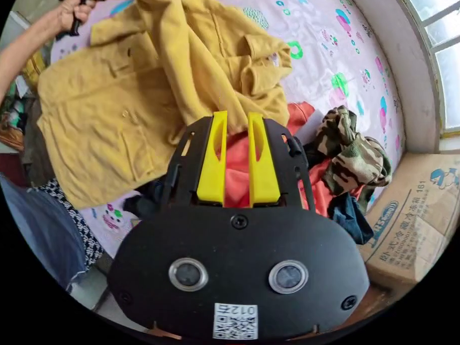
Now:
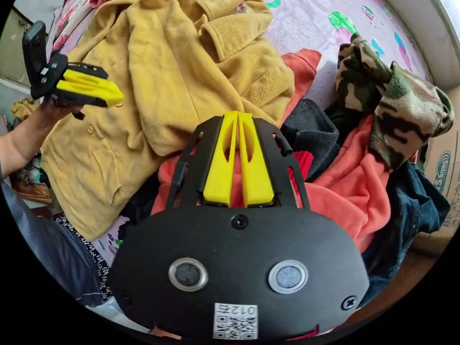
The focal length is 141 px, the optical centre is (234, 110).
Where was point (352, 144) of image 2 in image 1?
[313, 172]
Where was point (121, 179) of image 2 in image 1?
[154, 164]
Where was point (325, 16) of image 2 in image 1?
[329, 75]
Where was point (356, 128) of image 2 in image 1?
[319, 164]
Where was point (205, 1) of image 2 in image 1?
[252, 40]
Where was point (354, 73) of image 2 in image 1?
[330, 130]
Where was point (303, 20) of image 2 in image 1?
[312, 75]
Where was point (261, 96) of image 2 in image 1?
hidden
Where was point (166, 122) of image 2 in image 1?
hidden
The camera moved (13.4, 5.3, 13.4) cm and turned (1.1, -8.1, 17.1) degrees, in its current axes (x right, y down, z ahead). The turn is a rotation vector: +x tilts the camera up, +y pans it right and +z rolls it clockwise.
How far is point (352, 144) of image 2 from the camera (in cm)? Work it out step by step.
Same point in image 1: (313, 172)
Lens distortion: too large to triangulate
Depth by eye ≈ 18.7 cm
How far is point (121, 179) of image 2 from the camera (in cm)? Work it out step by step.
Same point in image 1: (154, 164)
Lens distortion: too large to triangulate
Depth by eye ≈ 23.8 cm
